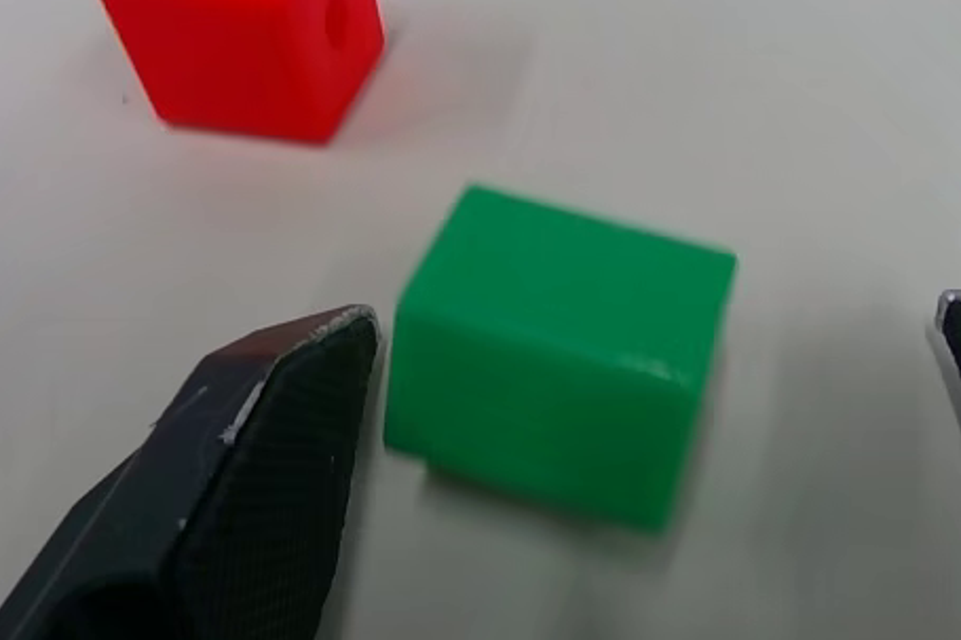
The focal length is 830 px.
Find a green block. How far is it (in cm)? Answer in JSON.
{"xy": [560, 377], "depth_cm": 8.0}
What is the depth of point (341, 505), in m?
0.08
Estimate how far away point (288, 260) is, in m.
0.12
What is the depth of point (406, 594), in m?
0.09
